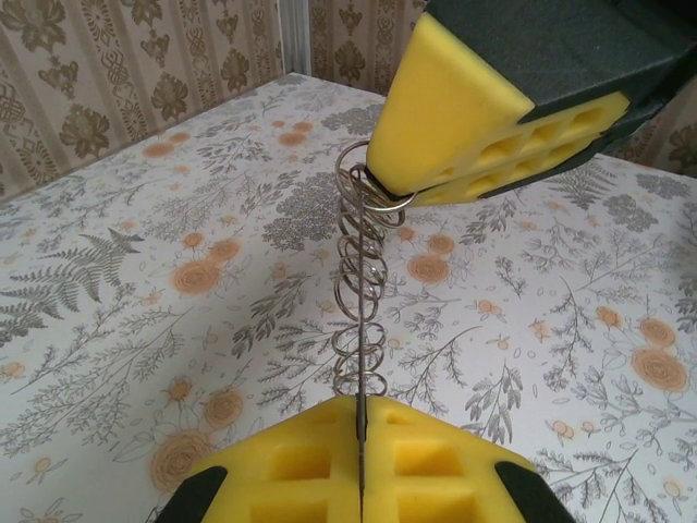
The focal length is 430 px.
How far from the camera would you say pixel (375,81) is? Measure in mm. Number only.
784
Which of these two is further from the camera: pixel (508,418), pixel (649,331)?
pixel (649,331)
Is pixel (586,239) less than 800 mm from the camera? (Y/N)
Y.
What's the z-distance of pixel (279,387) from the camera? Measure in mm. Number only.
315
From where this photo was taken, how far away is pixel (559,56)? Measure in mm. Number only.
91
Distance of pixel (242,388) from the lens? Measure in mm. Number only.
314
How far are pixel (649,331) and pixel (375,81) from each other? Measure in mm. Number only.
618
